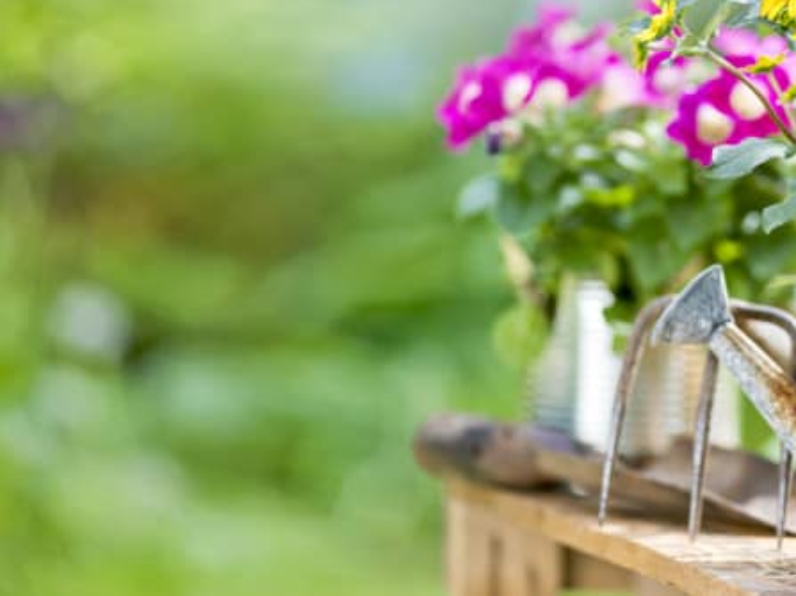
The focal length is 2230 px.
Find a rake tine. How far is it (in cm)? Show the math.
Location: (795, 376)
Edges: (775, 308), (782, 547)
Apparent size = √((782 - 775)² + (547 - 308)²) = 239 px
Actual size ≈ 8.4 cm
Depth = focal length · actual size / apparent size = 2230 · 8.4 / 239 = 78.4 cm
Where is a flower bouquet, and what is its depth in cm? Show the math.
Location: (611, 203)
Edges: (568, 11), (640, 449)
Apparent size = √((640 - 568)² + (449 - 11)²) = 444 px
Actual size ≈ 18.8 cm
Depth = focal length · actual size / apparent size = 2230 · 18.8 / 444 = 94.4 cm
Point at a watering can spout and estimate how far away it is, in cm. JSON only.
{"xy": [748, 369], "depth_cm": 73.7}
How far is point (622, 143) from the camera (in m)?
0.938
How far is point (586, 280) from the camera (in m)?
0.962
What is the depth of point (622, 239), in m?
0.941
